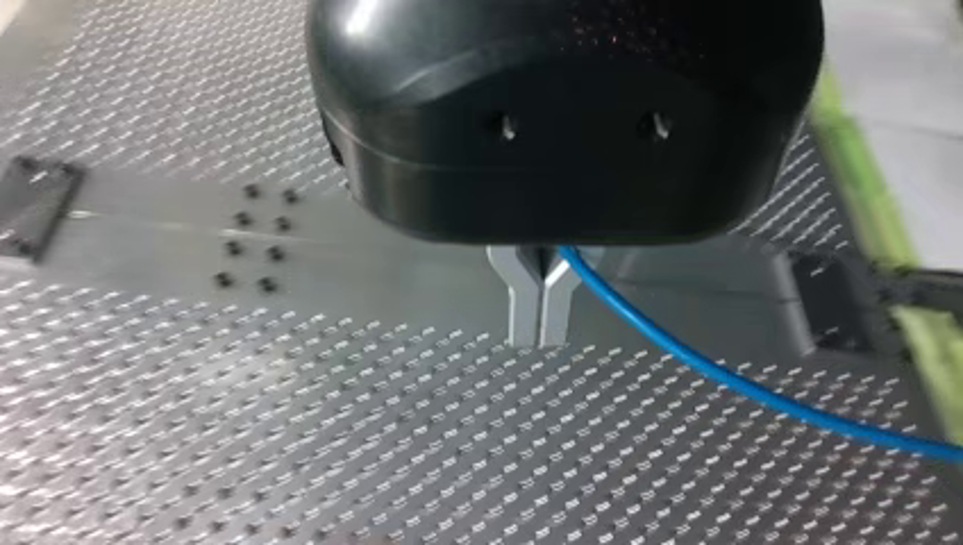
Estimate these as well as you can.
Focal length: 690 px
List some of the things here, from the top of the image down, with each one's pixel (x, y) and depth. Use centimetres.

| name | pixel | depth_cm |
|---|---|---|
| black rectangular bracket | [35, 194] | 51.8 |
| black rectangular bracket | [834, 316] | 56.1 |
| gray flat plate | [214, 344] | 47.1 |

